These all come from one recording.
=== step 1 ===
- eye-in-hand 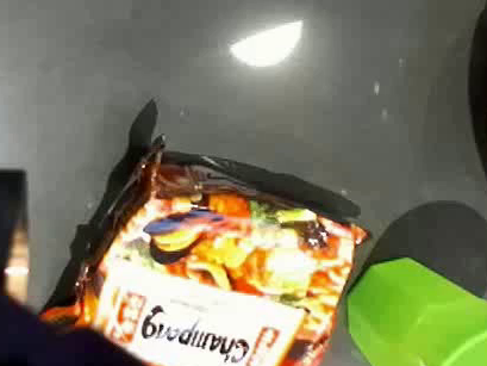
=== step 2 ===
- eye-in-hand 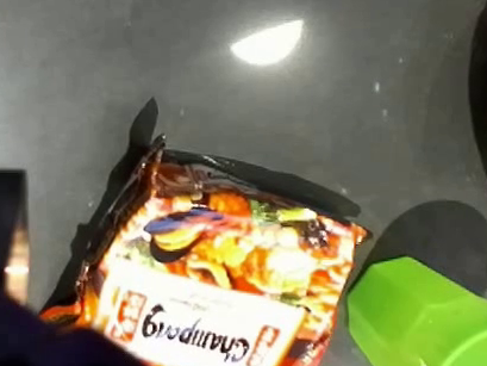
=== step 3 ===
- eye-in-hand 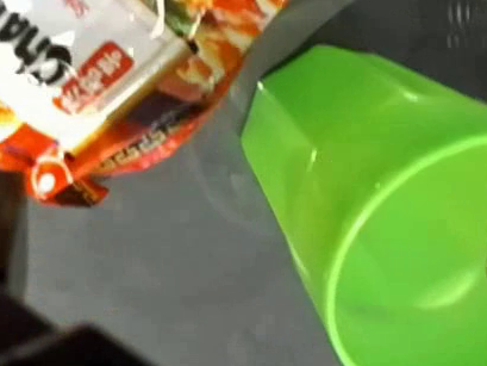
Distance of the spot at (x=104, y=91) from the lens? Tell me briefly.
0.283 m from the camera.

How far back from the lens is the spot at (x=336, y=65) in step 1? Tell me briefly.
Looks like 0.528 m.

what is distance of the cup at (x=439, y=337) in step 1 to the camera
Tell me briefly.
0.500 m, roughly.

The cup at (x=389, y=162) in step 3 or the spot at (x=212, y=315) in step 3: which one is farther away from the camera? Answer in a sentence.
The spot at (x=212, y=315) in step 3 is the farther one.

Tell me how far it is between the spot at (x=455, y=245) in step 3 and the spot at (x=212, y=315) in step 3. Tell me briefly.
roughly 0.122 m

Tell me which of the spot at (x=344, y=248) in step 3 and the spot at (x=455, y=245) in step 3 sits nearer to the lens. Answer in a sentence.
I'd say the spot at (x=344, y=248) in step 3.

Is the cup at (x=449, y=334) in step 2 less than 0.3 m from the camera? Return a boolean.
false

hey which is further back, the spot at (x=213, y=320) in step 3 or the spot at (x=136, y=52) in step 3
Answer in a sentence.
It's the spot at (x=213, y=320) in step 3.

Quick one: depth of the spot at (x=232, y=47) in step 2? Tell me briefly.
Around 0.502 m.

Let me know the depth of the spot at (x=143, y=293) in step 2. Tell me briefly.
About 0.488 m.

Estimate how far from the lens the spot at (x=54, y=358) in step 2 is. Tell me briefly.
0.092 m, roughly.

